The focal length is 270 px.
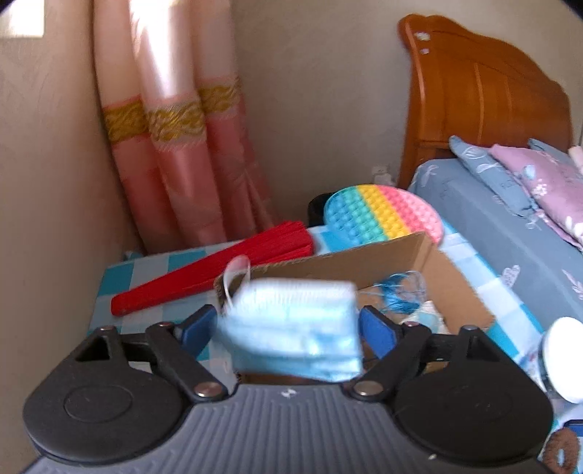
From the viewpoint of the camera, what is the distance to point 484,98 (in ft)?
2.678

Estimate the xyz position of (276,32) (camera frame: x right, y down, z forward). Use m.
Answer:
(-0.042, -0.705, 0.709)

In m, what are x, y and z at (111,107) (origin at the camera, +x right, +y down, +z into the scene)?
(-0.282, -0.217, 0.325)

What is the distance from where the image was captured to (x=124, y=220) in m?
0.432

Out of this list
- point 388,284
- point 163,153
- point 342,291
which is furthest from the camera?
point 163,153

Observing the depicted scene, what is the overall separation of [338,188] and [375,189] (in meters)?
0.700

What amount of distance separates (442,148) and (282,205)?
2.298 feet

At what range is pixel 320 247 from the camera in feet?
1.199

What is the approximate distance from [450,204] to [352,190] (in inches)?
20.66

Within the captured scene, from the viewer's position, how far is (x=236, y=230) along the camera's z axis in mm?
574

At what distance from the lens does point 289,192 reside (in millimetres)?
1104

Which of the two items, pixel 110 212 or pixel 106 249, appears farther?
pixel 110 212

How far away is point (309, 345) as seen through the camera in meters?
0.117

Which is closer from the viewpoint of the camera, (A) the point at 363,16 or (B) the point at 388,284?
(B) the point at 388,284

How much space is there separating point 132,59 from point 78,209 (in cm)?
23.7

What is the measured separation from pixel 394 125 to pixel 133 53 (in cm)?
100.9

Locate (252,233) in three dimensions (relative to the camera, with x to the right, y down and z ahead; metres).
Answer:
(-0.082, -0.023, 0.617)

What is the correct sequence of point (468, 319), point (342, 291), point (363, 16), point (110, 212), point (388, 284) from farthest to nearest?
point (363, 16), point (110, 212), point (388, 284), point (468, 319), point (342, 291)

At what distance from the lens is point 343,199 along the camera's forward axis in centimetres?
44.1

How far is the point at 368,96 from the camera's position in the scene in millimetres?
912

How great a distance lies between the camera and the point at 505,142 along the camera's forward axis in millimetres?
935

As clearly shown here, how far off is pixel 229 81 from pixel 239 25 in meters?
0.520

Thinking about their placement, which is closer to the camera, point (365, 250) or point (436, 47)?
point (365, 250)
